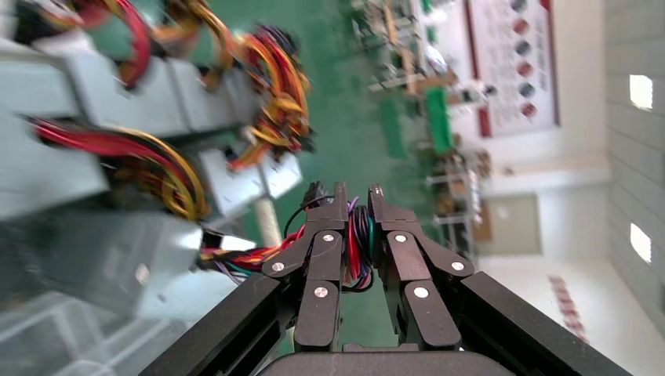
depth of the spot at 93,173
roughly 0.23 m
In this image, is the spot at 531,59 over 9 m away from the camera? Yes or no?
no
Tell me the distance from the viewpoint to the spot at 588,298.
roughly 5.60 m
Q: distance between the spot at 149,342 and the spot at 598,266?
roughly 7.58 m
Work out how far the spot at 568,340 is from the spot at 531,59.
roughly 6.48 m
